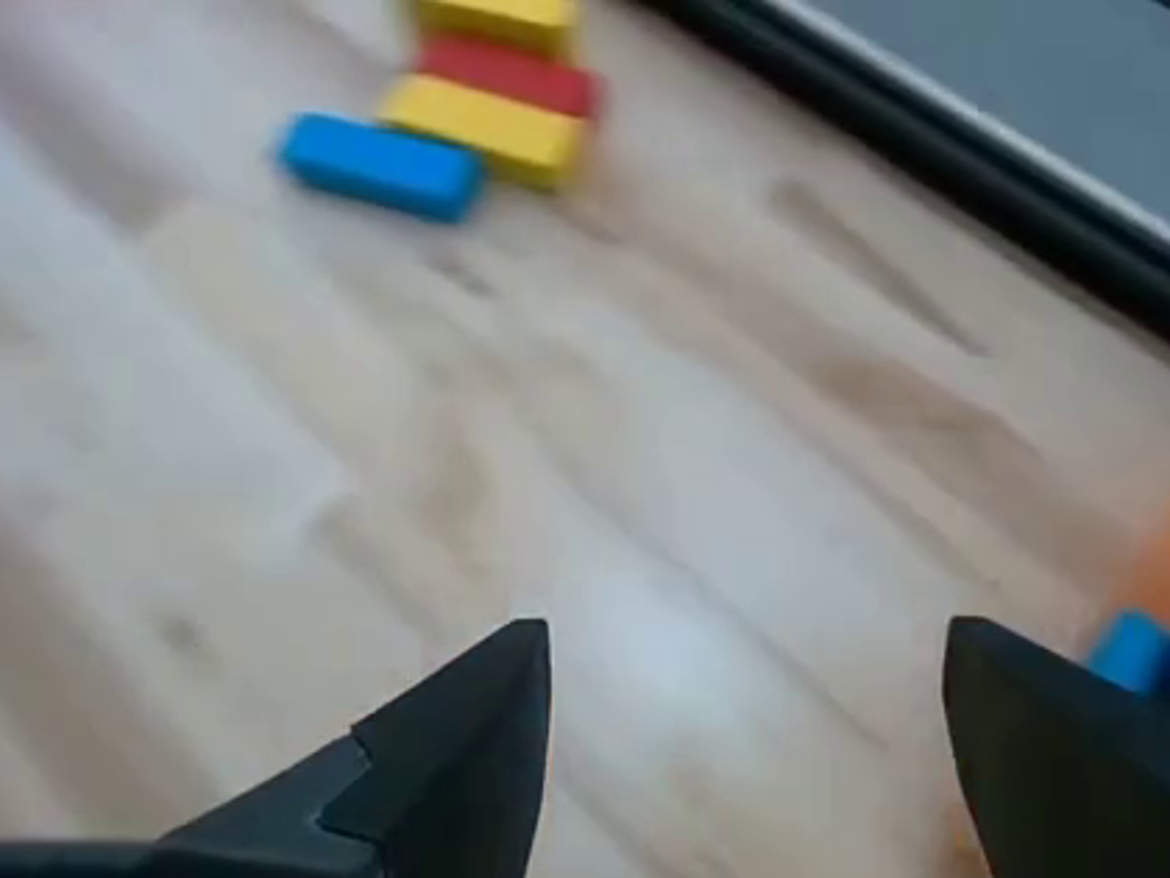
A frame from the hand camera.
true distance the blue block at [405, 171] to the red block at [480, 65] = 6.0 centimetres
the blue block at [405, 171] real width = 2.8 centimetres
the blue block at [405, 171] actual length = 7.9 centimetres
